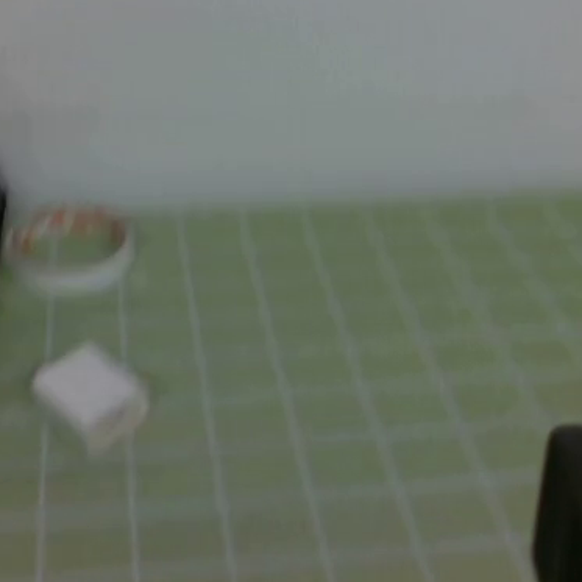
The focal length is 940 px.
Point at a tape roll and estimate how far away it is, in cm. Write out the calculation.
Location: (61, 220)
Opposite edges: (3, 251), (134, 251)
Apparent size = 134 - 3 = 131 px
Real size ≈ 9.8 cm
Distance from the camera = focal length * real size / apparent size = 940 * 9.8 / 131 = 70.3 cm
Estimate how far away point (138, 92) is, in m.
0.728
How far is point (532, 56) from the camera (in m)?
0.745
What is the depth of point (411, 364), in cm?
62.3
